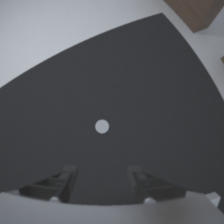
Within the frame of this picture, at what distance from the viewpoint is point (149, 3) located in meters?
1.430

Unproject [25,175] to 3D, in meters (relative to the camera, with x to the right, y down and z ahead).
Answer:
(-0.180, 0.137, 0.273)

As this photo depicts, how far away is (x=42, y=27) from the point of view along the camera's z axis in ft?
4.486

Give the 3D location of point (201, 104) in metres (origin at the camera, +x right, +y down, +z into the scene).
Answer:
(0.196, -0.015, 0.302)

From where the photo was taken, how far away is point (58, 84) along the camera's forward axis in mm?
308

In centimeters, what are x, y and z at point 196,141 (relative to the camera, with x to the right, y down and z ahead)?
(17.7, 6.2, 28.9)

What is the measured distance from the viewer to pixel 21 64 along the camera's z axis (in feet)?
4.222

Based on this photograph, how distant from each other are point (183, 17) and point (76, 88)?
65.27 inches

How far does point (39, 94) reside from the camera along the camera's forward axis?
0.305 meters

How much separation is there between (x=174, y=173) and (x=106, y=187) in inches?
5.39

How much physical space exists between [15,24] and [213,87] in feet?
6.620

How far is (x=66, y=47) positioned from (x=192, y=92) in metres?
1.297

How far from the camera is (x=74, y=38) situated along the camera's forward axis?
4.374ft

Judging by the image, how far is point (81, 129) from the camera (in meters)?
0.292

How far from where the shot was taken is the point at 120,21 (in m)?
1.371

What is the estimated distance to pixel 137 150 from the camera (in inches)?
11.26

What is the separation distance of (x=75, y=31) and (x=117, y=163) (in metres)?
1.432
